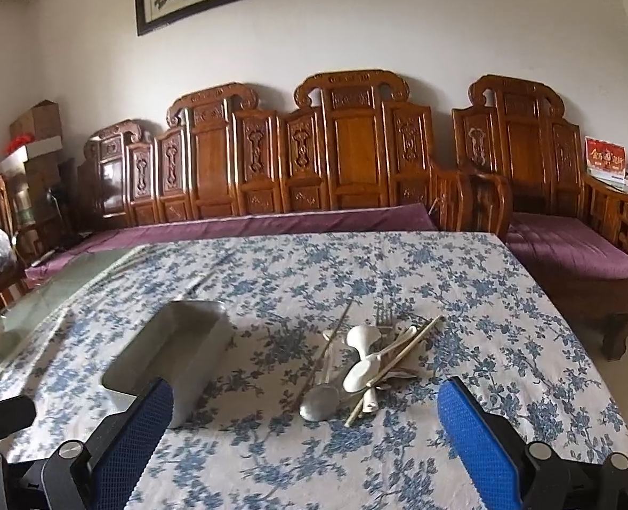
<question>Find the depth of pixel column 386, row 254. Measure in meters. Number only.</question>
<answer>0.719</answer>
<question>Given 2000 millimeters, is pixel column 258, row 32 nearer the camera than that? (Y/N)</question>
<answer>Y</answer>
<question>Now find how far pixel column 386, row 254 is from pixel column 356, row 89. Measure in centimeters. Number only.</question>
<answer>99.0</answer>
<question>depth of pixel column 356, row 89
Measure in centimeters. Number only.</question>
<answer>135.8</answer>
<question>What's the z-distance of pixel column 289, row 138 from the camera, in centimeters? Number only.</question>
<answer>147.3</answer>
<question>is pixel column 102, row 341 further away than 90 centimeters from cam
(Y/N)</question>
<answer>N</answer>
